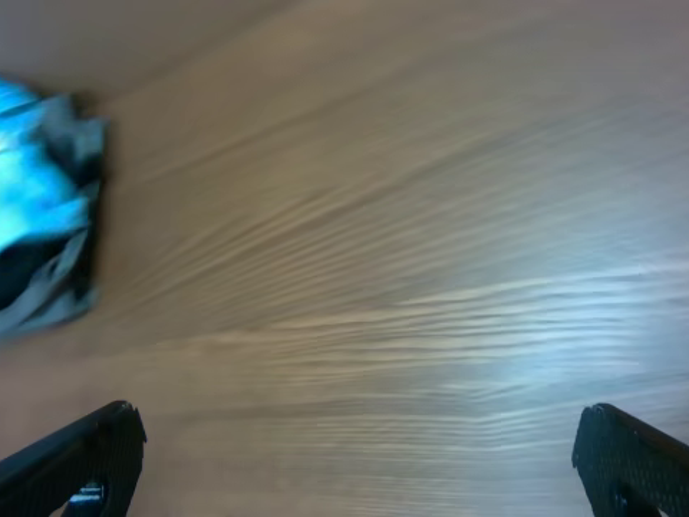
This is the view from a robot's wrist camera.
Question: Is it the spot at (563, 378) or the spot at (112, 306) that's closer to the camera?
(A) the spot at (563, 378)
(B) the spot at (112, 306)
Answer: (A) the spot at (563, 378)

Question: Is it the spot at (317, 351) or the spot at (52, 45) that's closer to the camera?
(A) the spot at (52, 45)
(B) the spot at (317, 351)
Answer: (B) the spot at (317, 351)

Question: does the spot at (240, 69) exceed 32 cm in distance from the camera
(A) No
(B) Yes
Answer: (B) Yes

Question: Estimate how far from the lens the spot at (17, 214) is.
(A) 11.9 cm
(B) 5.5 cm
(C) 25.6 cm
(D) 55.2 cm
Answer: (D) 55.2 cm

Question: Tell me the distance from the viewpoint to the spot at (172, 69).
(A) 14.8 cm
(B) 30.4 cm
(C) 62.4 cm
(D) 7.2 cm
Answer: (C) 62.4 cm

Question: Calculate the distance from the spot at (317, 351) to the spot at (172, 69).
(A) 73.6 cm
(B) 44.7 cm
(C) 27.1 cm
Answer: (B) 44.7 cm

